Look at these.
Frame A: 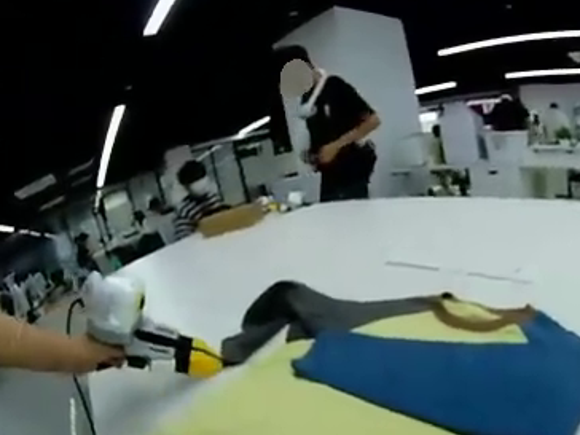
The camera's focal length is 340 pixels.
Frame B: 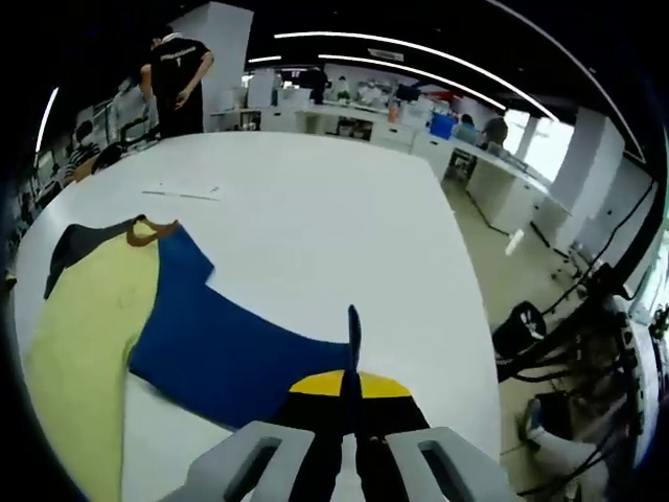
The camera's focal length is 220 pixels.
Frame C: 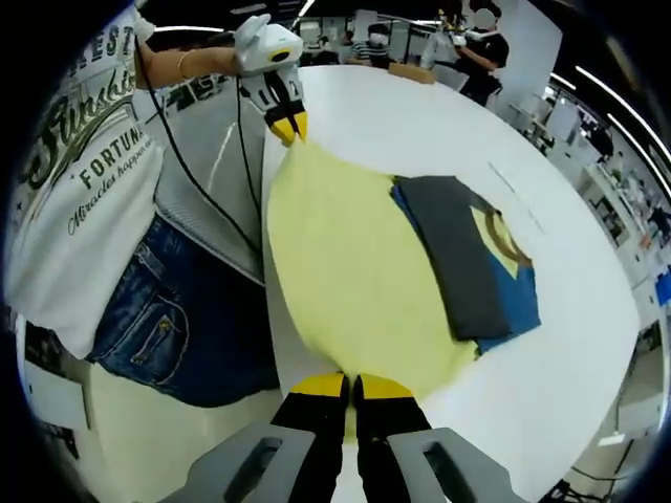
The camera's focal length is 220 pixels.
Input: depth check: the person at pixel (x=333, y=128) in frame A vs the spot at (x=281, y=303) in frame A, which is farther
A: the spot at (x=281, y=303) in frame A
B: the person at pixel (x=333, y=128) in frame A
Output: B
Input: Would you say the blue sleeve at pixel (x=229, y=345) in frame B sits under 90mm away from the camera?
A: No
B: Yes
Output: A
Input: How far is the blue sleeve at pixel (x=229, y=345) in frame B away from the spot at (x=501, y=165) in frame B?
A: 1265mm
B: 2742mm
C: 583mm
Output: B
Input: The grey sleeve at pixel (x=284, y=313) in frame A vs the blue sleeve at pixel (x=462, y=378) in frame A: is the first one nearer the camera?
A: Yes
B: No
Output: B
